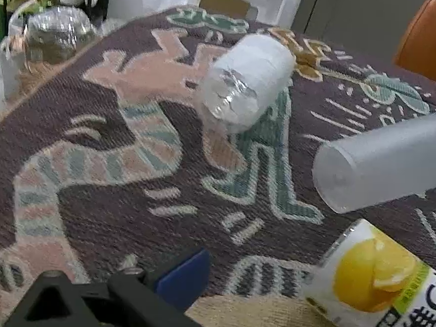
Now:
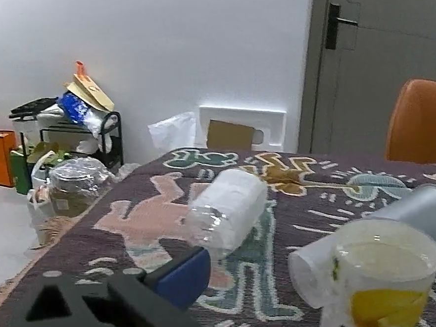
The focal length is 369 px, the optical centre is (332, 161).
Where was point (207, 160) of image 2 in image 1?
[214, 22]
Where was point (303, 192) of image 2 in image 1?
[319, 78]
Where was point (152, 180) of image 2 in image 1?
[153, 33]
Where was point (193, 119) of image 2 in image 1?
out of view
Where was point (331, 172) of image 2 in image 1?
[348, 64]
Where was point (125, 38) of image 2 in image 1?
out of view
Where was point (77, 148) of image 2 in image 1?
out of view
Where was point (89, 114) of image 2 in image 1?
out of view
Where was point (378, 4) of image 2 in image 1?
out of view
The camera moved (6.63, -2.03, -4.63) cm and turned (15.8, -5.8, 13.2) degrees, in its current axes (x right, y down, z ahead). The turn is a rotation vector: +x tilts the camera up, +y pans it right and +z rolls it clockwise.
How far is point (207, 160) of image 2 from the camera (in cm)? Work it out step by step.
Match in image 1: (214, 22)
Lens distortion: too large to triangulate
Depth ≈ 62.4 cm
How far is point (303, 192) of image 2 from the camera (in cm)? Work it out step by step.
Match in image 1: (319, 78)
Lens distortion: small
Without the rotation = (319, 78) rotated by (-15.8, 5.8, -13.2) degrees = (350, 181)
Parallax in x = 350 − 303 = 47 px
Pixels from centre = 350 − 332 = 18 px
Depth = (focal length × move right − pixels from centre × move ahead) / parallax = (369 × 6.63 − 18 × (-4.63)) / 47 = (2446.47 − (-83.34)) / 47 = 2529.81 / 47 = 53.8 cm
